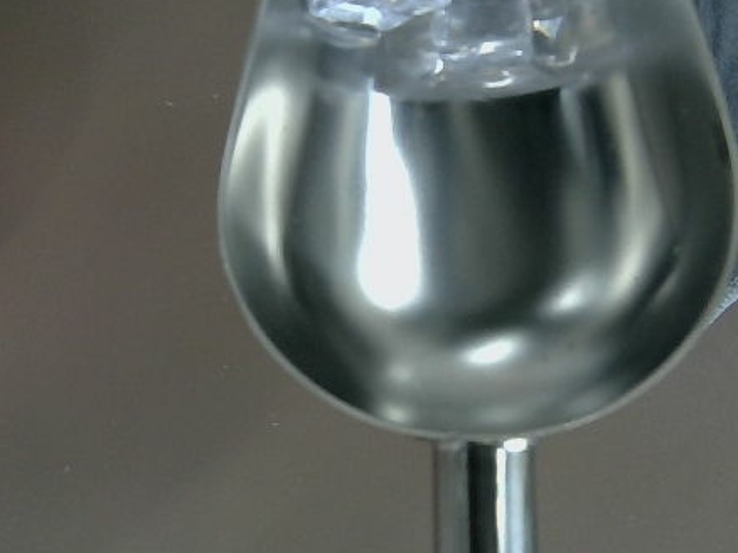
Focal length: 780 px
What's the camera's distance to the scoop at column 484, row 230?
Roughly 13.8 cm.

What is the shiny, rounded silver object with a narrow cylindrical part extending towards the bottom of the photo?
It is a metal scoop with a handle.

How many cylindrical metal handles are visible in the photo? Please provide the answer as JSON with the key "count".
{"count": 1}

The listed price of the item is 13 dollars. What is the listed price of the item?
13 dollars

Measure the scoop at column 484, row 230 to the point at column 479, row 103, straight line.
Roughly 2.5 cm.

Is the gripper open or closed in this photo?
No gripper fingers or jaws are visible, so it cannot be determined whether the gripper is open or closed.

